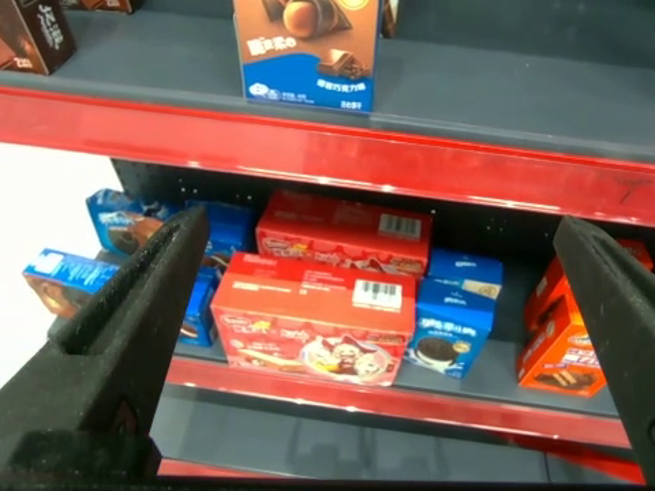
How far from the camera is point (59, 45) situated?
34.8cm

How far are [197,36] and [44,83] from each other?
0.122 meters

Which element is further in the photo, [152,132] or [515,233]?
[515,233]

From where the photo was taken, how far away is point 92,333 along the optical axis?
85 millimetres

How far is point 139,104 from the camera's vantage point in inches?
12.72

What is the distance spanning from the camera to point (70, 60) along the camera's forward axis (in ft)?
1.166

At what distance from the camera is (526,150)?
29.4 centimetres

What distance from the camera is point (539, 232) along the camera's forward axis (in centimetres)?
73.0

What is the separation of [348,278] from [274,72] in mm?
299

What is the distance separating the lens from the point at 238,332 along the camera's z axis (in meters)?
0.551

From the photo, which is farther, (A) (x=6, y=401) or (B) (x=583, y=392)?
(B) (x=583, y=392)

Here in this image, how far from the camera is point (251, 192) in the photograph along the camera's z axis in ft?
2.398

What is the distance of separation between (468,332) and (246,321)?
27.0 centimetres

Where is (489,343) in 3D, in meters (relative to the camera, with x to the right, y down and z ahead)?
(0.240, 0.144, 0.646)

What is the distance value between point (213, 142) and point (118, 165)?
518 millimetres

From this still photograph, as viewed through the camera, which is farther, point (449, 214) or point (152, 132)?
point (449, 214)

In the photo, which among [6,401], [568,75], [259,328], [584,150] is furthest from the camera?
[259,328]

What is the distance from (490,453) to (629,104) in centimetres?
76.7

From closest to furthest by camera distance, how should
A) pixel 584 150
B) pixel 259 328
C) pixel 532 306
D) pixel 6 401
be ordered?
pixel 6 401 → pixel 584 150 → pixel 259 328 → pixel 532 306

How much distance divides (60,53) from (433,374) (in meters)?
0.550

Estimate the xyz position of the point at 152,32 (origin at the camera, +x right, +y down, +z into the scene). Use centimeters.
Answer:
(-14.8, -18.1, 38.5)

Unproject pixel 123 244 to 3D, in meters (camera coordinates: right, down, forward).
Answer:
(-0.326, -0.001, 0.730)

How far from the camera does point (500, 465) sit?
866 mm
